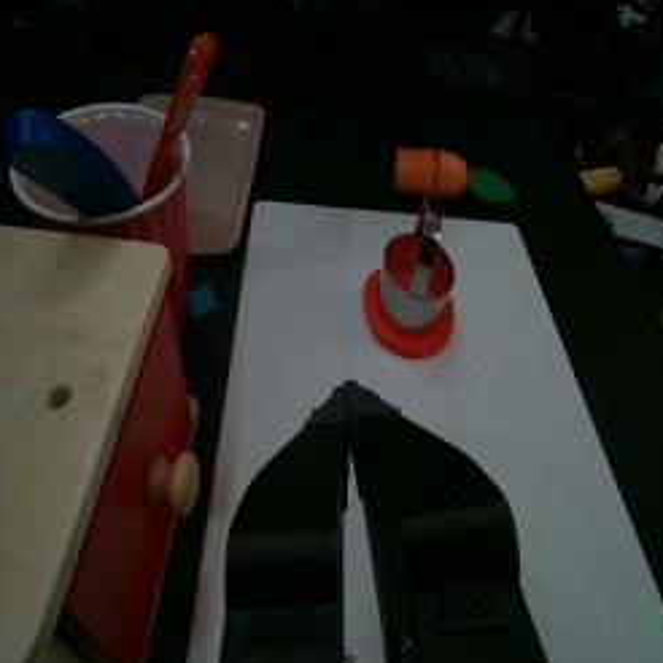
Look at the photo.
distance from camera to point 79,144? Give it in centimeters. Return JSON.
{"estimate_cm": 19.1}
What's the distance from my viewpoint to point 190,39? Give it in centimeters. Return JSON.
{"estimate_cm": 61.6}
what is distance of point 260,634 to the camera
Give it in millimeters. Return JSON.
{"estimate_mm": 68}
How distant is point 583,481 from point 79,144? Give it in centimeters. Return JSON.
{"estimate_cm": 33.3}
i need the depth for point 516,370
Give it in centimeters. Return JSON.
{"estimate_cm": 33.1}
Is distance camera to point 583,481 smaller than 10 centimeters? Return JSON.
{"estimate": false}
